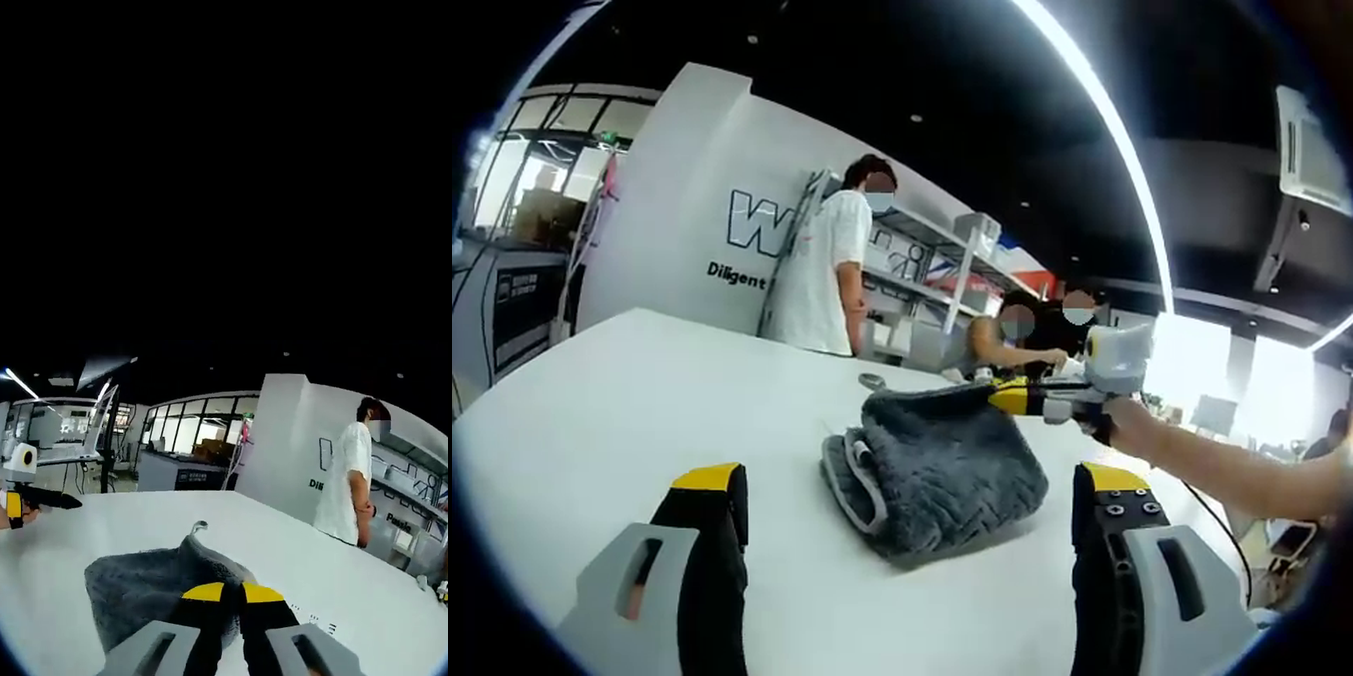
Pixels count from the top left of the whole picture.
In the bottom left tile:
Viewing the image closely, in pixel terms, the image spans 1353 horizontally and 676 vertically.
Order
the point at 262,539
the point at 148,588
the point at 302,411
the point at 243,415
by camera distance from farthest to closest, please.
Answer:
the point at 243,415, the point at 302,411, the point at 262,539, the point at 148,588

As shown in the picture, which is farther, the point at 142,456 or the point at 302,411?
the point at 142,456

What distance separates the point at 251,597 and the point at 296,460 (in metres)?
2.49

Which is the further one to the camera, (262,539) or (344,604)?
(262,539)

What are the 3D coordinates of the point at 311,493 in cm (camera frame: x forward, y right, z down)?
(218.4, 124.5, -20.3)

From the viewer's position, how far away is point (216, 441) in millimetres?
2879

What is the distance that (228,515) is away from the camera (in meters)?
0.61

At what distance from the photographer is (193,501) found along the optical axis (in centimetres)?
66.0

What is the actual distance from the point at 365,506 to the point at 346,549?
0.22 metres

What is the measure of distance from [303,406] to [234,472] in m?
1.53

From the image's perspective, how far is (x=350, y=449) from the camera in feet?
1.81

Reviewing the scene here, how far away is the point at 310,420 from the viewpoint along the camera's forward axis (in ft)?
6.63

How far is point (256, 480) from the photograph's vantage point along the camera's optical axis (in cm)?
250.5

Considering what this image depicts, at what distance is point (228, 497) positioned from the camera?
34.47 inches

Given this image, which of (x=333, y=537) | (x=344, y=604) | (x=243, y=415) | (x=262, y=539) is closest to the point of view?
(x=344, y=604)

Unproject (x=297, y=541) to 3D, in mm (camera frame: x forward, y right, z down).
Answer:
(533, 252, 116)

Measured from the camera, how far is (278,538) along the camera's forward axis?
521 millimetres

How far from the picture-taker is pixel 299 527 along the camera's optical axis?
68.3cm

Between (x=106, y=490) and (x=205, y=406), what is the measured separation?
4107mm

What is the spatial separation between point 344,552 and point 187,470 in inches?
77.63

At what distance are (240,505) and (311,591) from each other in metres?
0.54

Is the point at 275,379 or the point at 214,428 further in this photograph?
the point at 214,428

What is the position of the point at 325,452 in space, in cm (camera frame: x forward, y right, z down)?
(198.7, 143.5, -79.3)
